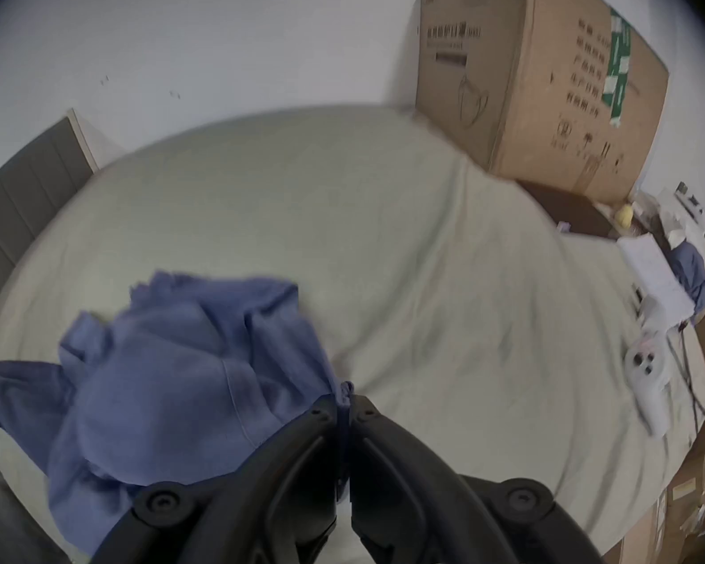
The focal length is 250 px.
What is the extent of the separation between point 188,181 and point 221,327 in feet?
1.276

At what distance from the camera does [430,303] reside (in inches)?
9.18

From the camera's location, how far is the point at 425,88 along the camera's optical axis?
2.231ft

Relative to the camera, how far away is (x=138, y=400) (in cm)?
14.1

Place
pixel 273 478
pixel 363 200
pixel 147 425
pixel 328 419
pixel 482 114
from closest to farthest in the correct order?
pixel 273 478 < pixel 328 419 < pixel 147 425 < pixel 363 200 < pixel 482 114

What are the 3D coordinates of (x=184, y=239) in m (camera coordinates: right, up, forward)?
(-0.232, 0.062, 0.297)

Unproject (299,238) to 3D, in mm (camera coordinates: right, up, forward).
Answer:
(-61, 51, 289)

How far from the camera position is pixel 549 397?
0.172m

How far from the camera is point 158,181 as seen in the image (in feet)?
1.449

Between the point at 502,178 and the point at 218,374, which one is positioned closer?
the point at 218,374

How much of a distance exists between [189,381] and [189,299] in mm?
86

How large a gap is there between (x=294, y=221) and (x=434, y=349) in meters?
0.223

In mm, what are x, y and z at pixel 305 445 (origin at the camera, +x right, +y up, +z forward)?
(-15, -52, 69)

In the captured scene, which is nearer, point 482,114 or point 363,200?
point 363,200

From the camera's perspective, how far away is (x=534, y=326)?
0.217m

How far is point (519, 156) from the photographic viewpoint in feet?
1.278

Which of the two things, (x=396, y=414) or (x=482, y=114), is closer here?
(x=396, y=414)

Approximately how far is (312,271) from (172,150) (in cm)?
75.6

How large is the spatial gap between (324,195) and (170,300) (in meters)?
0.243

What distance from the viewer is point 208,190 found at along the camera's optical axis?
1.240 feet

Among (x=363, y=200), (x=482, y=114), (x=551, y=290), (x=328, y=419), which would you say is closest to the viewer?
(x=328, y=419)

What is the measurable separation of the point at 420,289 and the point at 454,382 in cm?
9.6

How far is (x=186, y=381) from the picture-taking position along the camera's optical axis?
0.518ft
